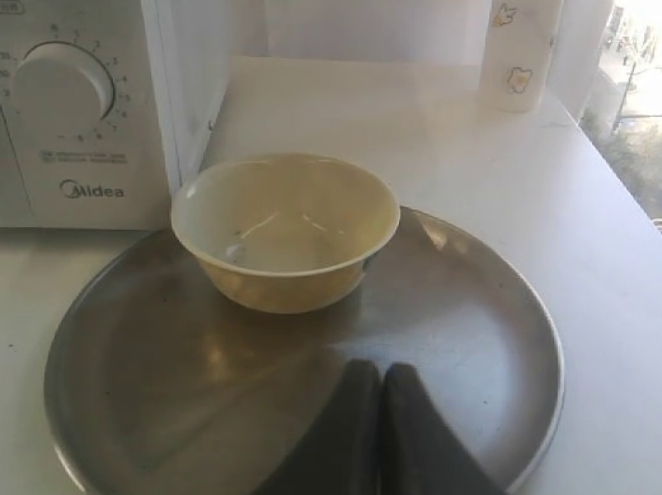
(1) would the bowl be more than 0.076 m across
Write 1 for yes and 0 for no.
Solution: 1
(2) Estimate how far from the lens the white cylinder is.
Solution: Seen from the camera, the white cylinder lies at a depth of 0.608 m.
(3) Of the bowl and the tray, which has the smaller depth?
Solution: Out of the bowl and the tray, closest to the camera is the tray.
